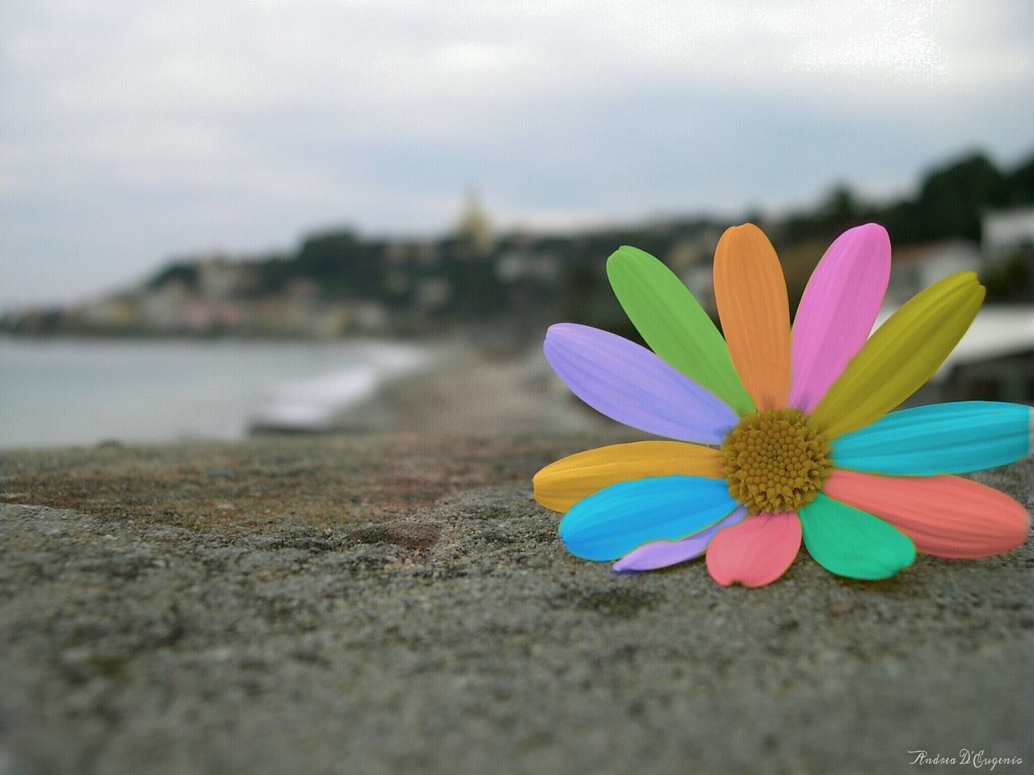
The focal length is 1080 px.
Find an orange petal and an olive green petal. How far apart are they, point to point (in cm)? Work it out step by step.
Orange petal: pixel (620, 468), depth ≈ 12.2 cm
Olive green petal: pixel (900, 354), depth ≈ 11.6 cm
Gap across the image ≈ 3.2 cm
Depth gap = 12.2 - 11.6 = 0.6 cm
Total distance = √(gap across the image² + depth gap²) = √(3.2² + 0.6²) = 3.3 cm
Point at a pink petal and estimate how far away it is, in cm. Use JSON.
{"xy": [838, 310], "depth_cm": 11.9}
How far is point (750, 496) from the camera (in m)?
0.119
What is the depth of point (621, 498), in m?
0.118
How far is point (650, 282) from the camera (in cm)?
12.4
